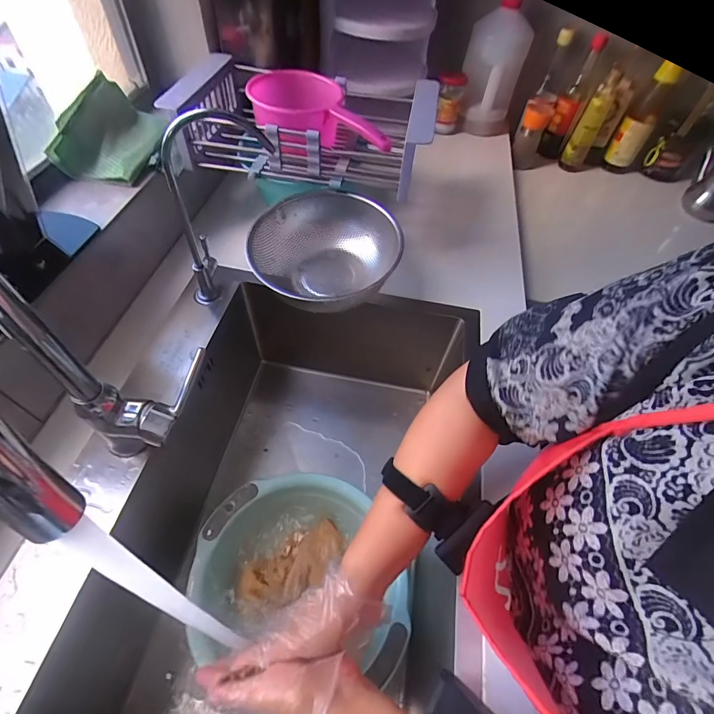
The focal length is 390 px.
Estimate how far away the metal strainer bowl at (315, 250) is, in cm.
58.3
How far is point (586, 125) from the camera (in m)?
0.848
